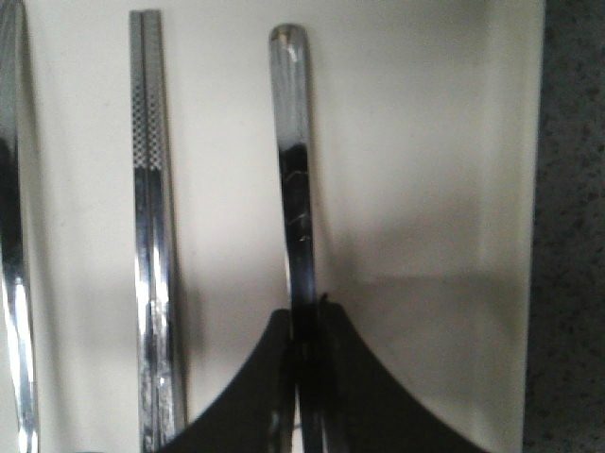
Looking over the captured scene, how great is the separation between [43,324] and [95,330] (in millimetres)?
16

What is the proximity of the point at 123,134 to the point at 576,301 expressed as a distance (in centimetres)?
12.7

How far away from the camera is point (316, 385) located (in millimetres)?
117

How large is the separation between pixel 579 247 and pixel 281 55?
0.089 meters

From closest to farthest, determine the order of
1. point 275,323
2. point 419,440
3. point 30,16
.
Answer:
1. point 419,440
2. point 275,323
3. point 30,16

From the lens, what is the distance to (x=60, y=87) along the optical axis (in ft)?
0.417

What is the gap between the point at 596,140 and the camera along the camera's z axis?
0.381 feet

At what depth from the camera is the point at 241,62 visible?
0.121 meters

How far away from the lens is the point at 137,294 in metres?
0.131

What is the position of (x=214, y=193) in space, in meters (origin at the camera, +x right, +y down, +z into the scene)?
(-0.023, -0.006, 0.126)

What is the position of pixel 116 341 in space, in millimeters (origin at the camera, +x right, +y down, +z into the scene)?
(-52, 36, 134)

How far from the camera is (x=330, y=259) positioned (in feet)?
0.409

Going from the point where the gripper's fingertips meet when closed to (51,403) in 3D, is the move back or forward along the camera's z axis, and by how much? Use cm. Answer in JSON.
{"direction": "forward", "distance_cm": 2.1}

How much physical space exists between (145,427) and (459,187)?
0.110m

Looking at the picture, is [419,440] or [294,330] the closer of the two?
[419,440]

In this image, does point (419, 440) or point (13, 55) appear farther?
point (13, 55)

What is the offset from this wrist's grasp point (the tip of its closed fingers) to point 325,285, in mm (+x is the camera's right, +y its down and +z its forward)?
(4, -13, 9)

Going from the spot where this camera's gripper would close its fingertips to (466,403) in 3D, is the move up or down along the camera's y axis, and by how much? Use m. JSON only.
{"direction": "down", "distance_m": 0.018}

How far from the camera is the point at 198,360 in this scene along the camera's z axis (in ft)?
0.433

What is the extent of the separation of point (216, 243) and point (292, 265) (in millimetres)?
23

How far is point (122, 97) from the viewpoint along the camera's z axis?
0.412 ft

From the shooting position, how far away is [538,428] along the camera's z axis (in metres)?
0.125

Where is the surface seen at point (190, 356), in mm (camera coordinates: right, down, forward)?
(-31, 40, 132)

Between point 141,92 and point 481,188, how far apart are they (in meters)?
0.091

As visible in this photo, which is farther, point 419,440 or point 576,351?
point 576,351

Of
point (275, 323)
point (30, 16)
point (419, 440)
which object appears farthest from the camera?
point (30, 16)

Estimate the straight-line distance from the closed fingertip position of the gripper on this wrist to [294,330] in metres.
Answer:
0.006
